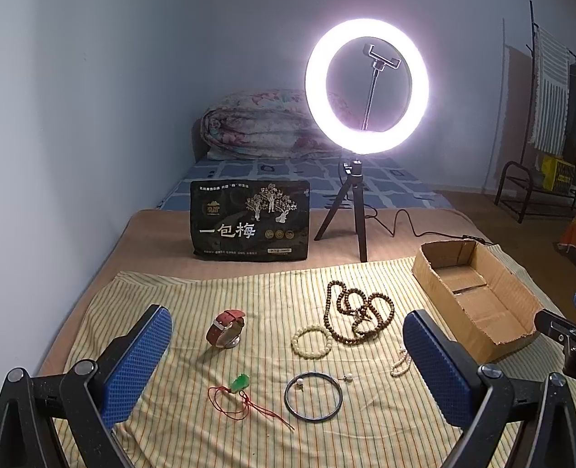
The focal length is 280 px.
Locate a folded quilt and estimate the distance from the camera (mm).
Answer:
[256, 124], 1200 mm

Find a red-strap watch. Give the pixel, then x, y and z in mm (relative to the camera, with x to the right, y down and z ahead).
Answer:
[226,328], at (-79, 122, 342)

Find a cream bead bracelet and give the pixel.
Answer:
[311, 341]

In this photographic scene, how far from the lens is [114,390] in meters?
0.061

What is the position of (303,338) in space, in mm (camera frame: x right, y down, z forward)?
(22, 151, 385)

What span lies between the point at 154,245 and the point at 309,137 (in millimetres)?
920

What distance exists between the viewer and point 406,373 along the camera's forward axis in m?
0.323

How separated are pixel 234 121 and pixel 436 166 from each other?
1.517 m

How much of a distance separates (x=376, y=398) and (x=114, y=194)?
2.170 ft

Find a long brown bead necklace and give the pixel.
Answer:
(358, 311)

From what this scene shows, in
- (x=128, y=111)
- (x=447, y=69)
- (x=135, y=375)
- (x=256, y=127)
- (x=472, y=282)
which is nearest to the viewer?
(x=135, y=375)

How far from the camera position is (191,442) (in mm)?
234

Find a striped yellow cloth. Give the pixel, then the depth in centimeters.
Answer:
[238,466], 21.6 centimeters

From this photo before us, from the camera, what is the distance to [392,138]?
1.651 ft

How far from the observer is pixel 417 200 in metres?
0.894

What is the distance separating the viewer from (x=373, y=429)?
0.838ft

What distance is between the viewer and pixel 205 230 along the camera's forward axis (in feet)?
1.749

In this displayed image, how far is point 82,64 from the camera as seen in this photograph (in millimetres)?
358

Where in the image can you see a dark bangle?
(313, 398)

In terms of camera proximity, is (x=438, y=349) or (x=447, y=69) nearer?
(x=438, y=349)

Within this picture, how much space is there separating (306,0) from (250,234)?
5.070 feet

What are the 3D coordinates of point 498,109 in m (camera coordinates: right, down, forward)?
(1.687, -0.979, 1.596)
